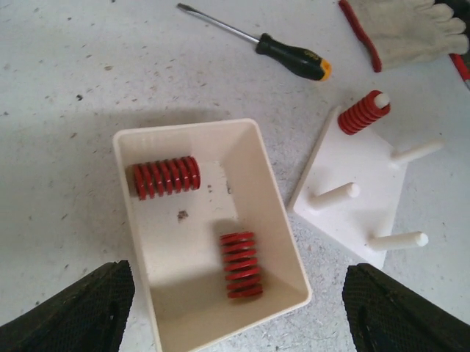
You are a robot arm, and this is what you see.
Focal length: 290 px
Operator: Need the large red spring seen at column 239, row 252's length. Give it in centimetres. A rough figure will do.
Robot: 5 centimeters
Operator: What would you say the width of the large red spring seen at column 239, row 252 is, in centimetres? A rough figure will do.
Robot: 3 centimeters
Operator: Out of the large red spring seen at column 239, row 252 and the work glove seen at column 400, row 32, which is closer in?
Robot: the large red spring
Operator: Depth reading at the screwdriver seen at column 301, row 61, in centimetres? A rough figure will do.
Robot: 34 centimeters
